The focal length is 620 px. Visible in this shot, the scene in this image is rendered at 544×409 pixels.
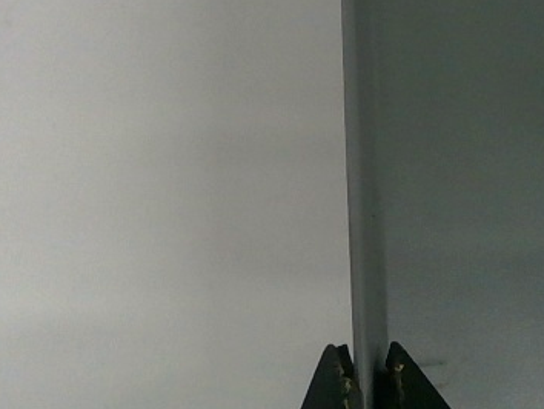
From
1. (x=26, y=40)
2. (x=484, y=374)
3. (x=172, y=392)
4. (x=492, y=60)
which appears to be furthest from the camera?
(x=26, y=40)

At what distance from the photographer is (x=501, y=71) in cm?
12.1

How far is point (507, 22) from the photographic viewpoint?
0.410 ft

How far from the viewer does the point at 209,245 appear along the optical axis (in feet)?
0.746

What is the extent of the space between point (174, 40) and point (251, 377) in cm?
14.3

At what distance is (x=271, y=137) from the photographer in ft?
0.816

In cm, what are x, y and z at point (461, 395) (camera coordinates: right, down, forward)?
(3.2, 3.2, 10.0)

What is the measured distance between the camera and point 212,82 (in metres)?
0.258

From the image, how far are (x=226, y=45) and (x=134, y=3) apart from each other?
44 mm

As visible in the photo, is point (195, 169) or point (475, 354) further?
point (195, 169)

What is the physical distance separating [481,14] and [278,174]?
0.411 feet

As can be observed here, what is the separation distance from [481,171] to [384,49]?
1.45 inches

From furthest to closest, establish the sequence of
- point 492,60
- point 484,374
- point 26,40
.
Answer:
point 26,40 > point 492,60 > point 484,374

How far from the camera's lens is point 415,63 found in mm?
126

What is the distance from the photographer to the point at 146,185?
0.236 m

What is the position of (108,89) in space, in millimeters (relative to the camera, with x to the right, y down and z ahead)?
(-64, -45, 252)

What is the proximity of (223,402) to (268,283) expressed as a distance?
44 millimetres

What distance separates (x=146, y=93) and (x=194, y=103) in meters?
0.019

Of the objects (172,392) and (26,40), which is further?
(26,40)

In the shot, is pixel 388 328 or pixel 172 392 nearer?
pixel 388 328

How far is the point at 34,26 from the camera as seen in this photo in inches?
10.31

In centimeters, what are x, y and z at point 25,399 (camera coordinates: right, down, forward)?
(-7.9, 6.2, 20.1)

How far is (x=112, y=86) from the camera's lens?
25.3 cm
